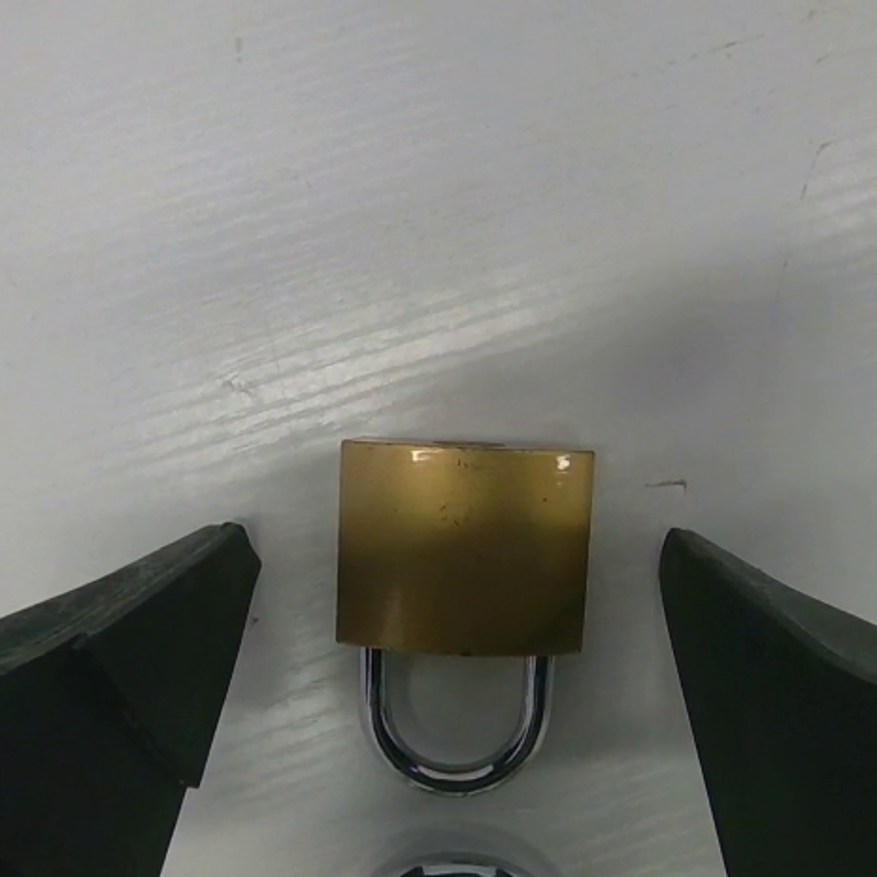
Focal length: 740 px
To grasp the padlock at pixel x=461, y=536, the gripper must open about 1.9 inches.
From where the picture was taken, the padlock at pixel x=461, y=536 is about 5.5 inches away.
